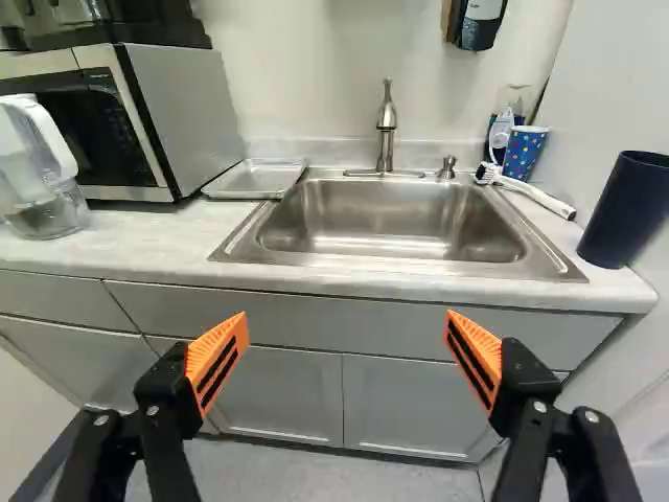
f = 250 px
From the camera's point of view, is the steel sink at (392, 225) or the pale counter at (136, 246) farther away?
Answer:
The steel sink, I'd say.
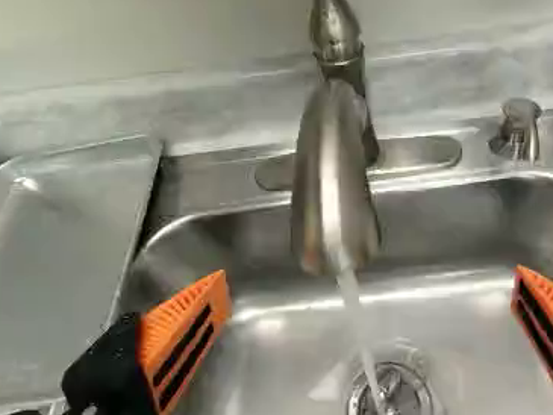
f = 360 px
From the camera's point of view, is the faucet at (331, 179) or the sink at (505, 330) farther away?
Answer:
The sink, I'd say.
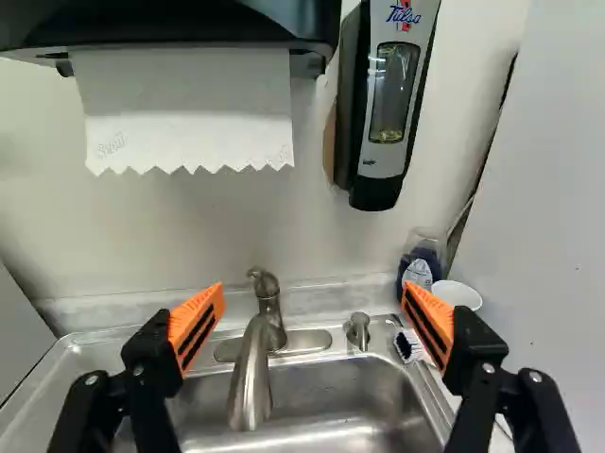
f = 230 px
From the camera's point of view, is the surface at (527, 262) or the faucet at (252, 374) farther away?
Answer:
The surface at (527, 262), I'd say.
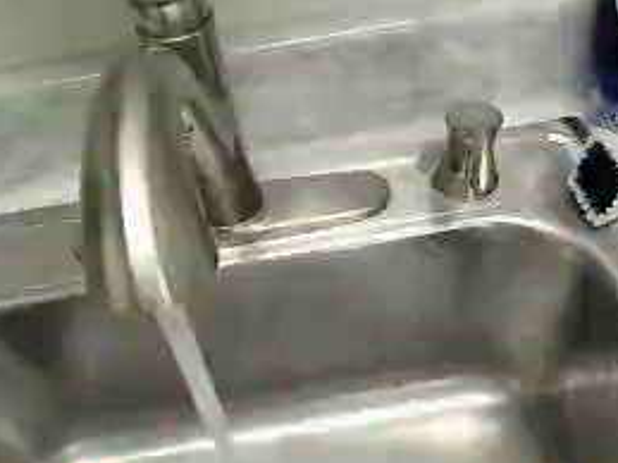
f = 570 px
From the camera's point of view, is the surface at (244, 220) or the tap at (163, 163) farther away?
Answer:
The surface at (244, 220), I'd say.
